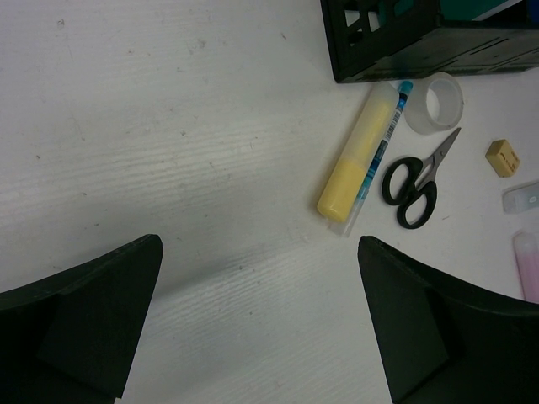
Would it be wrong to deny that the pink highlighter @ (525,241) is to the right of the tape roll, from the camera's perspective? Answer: yes
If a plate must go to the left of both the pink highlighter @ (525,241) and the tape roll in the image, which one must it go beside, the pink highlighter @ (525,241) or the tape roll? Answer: the tape roll
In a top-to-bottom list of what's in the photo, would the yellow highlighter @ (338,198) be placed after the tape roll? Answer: yes
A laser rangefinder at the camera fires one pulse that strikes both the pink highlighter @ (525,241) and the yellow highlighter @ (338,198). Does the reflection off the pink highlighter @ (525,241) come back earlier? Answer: no
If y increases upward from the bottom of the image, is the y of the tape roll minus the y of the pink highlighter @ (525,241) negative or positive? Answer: positive
